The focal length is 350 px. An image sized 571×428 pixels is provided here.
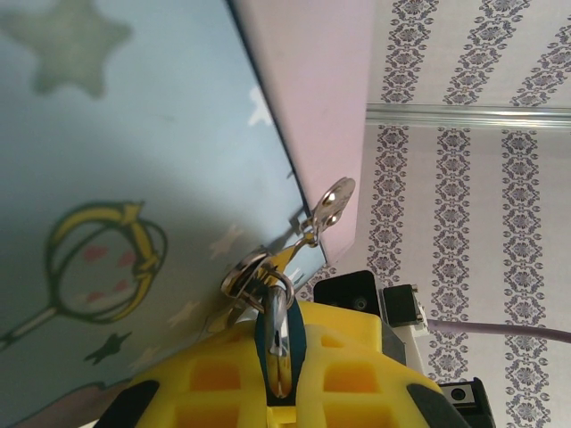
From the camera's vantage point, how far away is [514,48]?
619mm

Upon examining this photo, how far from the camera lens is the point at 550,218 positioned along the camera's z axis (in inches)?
27.97

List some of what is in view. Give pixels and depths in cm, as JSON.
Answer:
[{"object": "small teal padlock", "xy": [300, 332], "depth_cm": 8.3}]

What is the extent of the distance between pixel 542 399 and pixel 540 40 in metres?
0.634

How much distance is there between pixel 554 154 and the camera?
744 millimetres

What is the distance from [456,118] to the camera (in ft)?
2.604

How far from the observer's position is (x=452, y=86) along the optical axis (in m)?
0.737

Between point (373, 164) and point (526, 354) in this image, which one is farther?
point (373, 164)

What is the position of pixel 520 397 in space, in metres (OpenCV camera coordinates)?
(0.440, 0.329, 0.634)

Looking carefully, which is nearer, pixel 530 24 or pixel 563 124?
pixel 530 24

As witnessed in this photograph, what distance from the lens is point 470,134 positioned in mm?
795

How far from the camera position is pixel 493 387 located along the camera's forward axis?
646 millimetres

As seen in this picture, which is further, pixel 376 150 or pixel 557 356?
pixel 376 150

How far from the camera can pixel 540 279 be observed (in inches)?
26.83

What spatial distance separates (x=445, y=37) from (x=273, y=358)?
0.715 metres

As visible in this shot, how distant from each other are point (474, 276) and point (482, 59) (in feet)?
1.387

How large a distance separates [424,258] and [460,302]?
4.35 inches

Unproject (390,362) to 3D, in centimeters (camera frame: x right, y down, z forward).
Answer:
(2.3, 3.0, 7.2)
